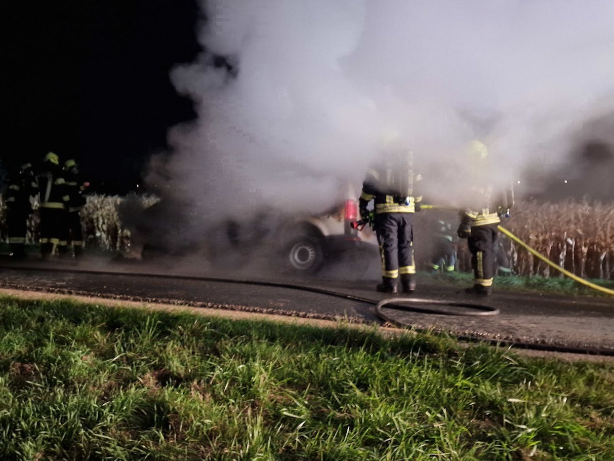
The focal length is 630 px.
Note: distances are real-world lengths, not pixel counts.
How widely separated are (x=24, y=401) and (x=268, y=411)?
42.4 inches

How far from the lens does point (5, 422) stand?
2576 millimetres

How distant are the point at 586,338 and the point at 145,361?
3.05 meters

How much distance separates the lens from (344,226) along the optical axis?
8.48 m

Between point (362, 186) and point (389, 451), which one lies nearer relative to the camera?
point (389, 451)

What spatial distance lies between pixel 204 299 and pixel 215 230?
354cm

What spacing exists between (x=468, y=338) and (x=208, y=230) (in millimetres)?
6146

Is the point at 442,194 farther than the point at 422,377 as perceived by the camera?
Yes

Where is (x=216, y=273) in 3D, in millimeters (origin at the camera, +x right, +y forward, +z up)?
(-1265, 8788, -604)

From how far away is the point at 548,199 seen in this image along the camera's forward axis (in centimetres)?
1135

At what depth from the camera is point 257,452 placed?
91.6 inches

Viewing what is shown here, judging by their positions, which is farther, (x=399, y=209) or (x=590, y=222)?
(x=590, y=222)

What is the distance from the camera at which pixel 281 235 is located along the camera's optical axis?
29.4ft

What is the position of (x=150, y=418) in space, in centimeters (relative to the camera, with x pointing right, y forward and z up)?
(-65, 263, -78)

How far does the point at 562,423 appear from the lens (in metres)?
2.60

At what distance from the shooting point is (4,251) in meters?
12.3

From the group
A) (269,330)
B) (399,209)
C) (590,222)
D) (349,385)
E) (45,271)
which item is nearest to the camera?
(349,385)

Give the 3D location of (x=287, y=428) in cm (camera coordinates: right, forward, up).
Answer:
(-8, 259, -81)

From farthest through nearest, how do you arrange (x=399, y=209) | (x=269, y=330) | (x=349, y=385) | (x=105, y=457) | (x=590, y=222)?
(x=590, y=222) → (x=399, y=209) → (x=269, y=330) → (x=349, y=385) → (x=105, y=457)

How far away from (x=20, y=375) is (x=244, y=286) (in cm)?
418

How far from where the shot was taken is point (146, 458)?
2.33 m

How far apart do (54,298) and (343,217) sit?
4041 millimetres

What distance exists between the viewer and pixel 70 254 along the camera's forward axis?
11.5m
